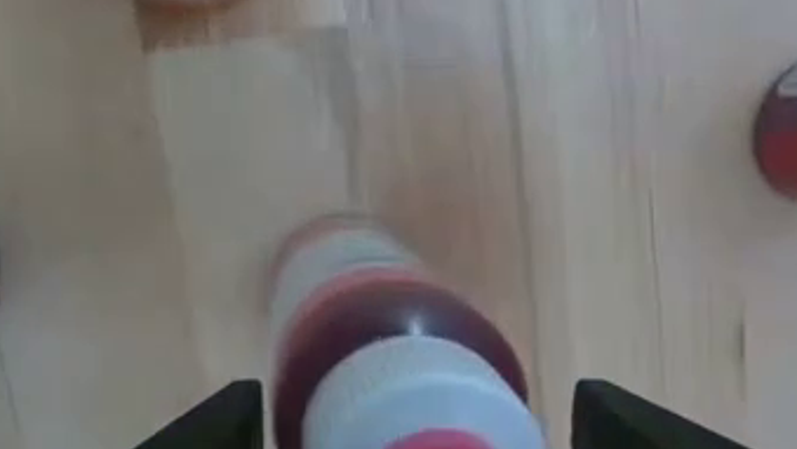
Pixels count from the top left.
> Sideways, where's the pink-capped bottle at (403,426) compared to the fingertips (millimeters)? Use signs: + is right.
-4
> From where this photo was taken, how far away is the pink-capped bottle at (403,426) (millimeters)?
82
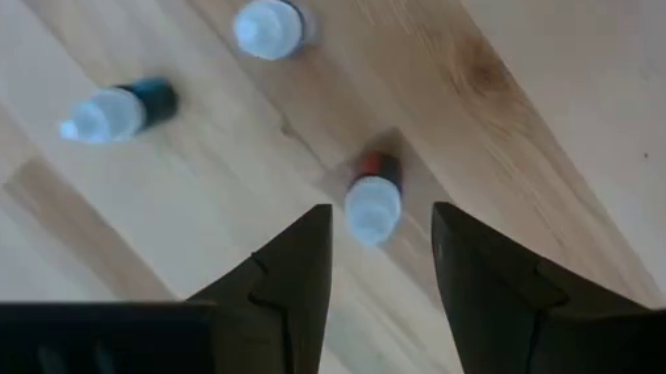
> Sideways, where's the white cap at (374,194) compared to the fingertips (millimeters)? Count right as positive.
-2
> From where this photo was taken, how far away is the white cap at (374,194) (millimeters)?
131
